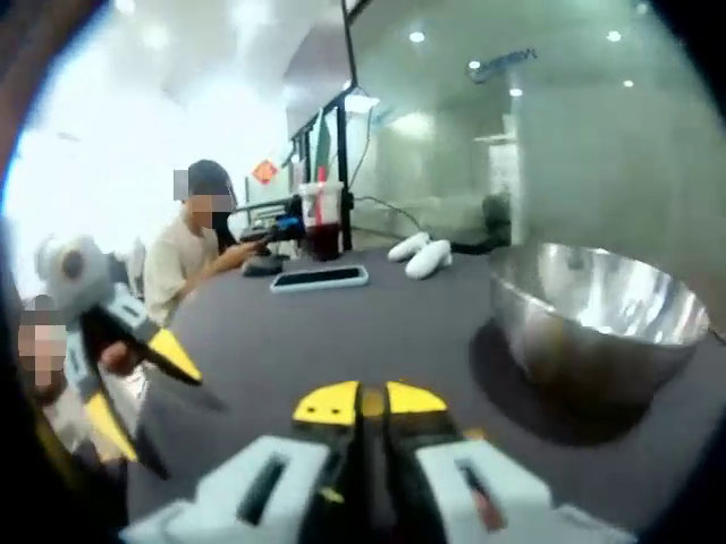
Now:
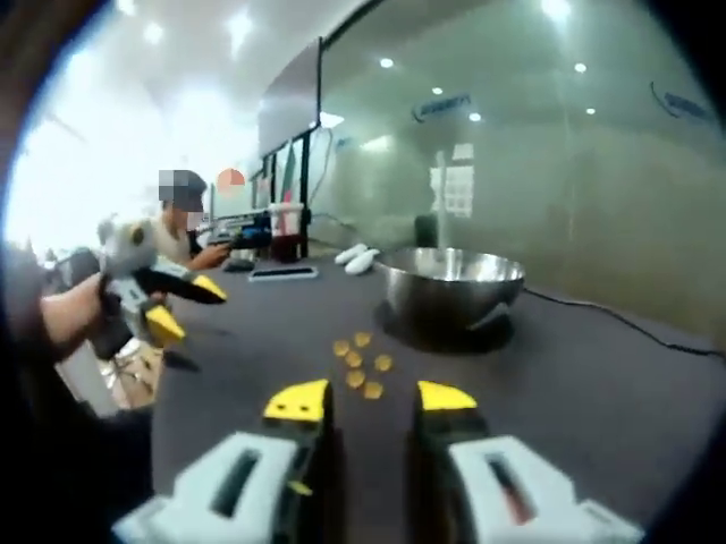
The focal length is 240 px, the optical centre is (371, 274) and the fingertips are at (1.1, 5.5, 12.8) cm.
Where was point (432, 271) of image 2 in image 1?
[564, 287]
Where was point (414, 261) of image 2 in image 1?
[540, 267]
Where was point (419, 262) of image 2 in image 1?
[547, 269]
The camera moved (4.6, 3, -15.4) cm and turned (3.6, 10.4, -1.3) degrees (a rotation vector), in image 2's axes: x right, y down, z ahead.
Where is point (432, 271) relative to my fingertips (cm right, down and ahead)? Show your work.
In image 1: (564, 287)
Lens distortion: too large to triangulate
Estimated depth ≈ 36.4 cm
Right of the camera ≈ 9.5 cm
Down from the camera ≈ -0.5 cm
Offset = (right, down, depth) - fingertips = (9.5, -0.5, 36.4) - (1.1, 5.5, 12.8) = (8.4, -6.0, 23.6) cm
Between the fingers? no
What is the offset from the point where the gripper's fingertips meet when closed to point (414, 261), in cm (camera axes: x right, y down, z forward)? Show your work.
In image 1: (540, 267)
Lens distortion: too large to triangulate
Estimated depth ≈ 37.2 cm
Right of the camera = (x - centre x) * depth / focal length = (414 - 371) * 37.2 / 240 = 6.7 cm
Down from the camera = (y - centre y) * depth / focal length = (261 - 274) * 37.2 / 240 = -2.0 cm
Offset = (right, down, depth) - fingertips = (6.7, -2.0, 37.2) - (1.1, 5.5, 12.8) = (5.6, -7.5, 24.4) cm
Between the fingers? no
